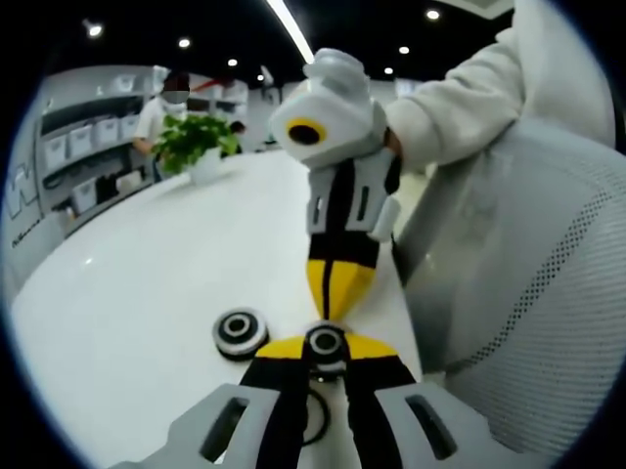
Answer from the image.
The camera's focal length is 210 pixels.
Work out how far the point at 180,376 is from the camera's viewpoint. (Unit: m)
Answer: 0.102 meters.
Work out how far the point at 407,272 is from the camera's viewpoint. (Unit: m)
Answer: 0.222 meters.
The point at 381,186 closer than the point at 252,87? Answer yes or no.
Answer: Yes.
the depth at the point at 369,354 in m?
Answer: 0.085 meters.
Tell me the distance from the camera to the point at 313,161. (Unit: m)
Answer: 0.145 meters.
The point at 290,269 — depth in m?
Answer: 0.221 meters.
